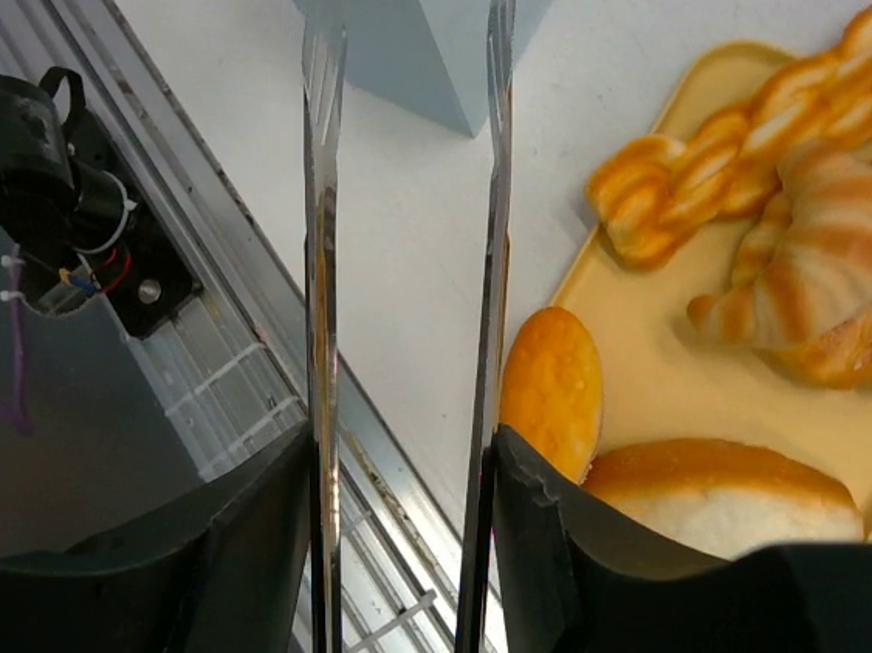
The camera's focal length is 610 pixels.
If the box drawn around the oval roll at pixel 552,390 is expanded until it covers the larger roll at pixel 724,488 too, which vertical edge of the box stays where it was, the left or right one?
[1] right
[2] left
=> 2
To find the larger roll at pixel 724,488 in the image after spotting the oval roll at pixel 552,390, should I look left or right?
[1] left
[2] right
=> 2
With y measured downward from the top of the image, whose center has the lower y number, the croissant or the twist?
[1] the croissant
[2] the twist
=> 2
Would a small pan to the left move the twist closer to the edge of the picture?
[1] yes
[2] no
=> 1
With y measured upward from the image's bottom edge, which of the oval roll at pixel 552,390 or the larger roll at pixel 724,488 comes first when sorting by y descending?
[1] the oval roll
[2] the larger roll
=> 1
Which way should the gripper move sideways to back away from the twist, left or right, from the camera's view?
[1] left
[2] right
=> 1
